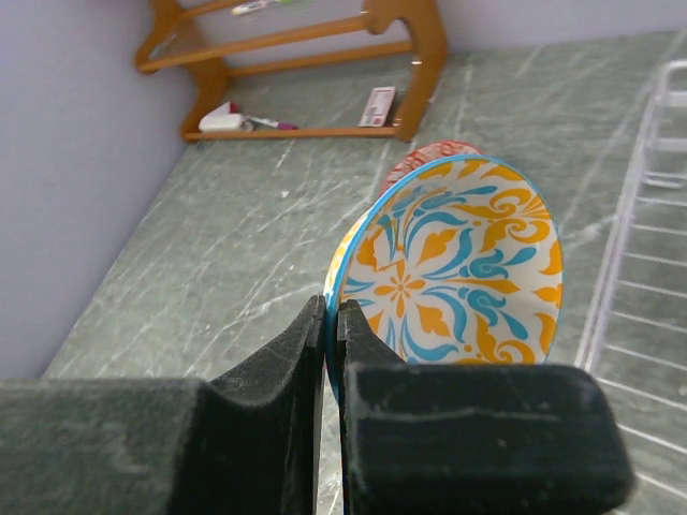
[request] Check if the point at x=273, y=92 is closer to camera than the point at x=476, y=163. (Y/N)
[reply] N
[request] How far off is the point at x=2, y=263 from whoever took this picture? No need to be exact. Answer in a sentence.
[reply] The camera sees the point at x=2, y=263 at a depth of 652 mm.
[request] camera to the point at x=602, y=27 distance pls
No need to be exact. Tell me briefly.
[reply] The point at x=602, y=27 is at a depth of 503 mm.
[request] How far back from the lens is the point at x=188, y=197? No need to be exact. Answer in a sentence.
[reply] Looking through the camera, the point at x=188, y=197 is about 755 mm away.
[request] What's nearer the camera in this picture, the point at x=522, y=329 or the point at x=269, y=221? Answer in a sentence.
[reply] Of the point at x=269, y=221 and the point at x=522, y=329, the one nearer the lens is the point at x=522, y=329.
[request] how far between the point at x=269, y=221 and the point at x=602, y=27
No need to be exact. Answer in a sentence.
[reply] The 3D distance between the point at x=269, y=221 and the point at x=602, y=27 comes to 494 mm.
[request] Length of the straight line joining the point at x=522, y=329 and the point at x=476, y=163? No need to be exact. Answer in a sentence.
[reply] The distance from the point at x=522, y=329 to the point at x=476, y=163 is 82 mm.
